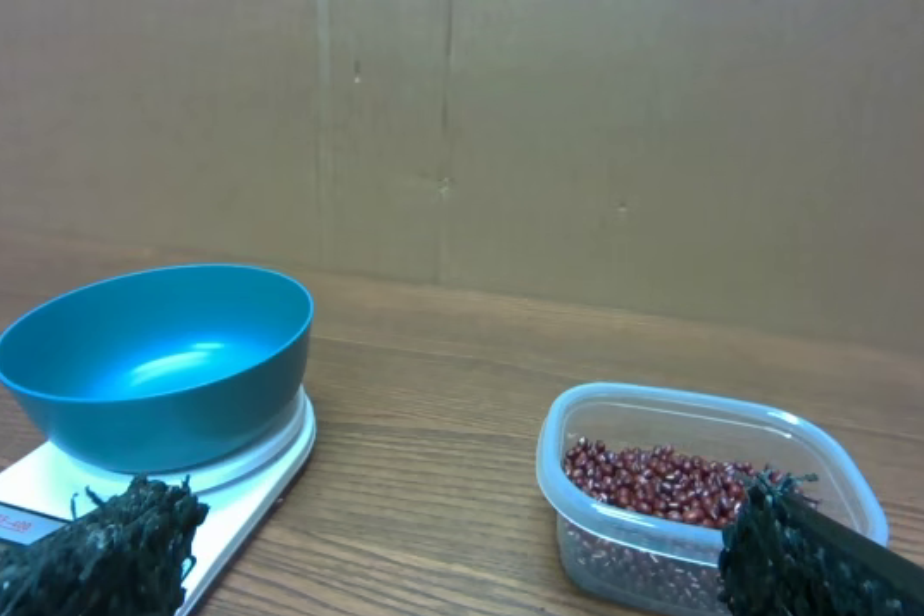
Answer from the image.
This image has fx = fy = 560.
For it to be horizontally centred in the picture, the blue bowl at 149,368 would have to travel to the right.
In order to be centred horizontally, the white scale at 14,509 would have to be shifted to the right.
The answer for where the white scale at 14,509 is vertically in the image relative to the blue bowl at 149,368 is down.
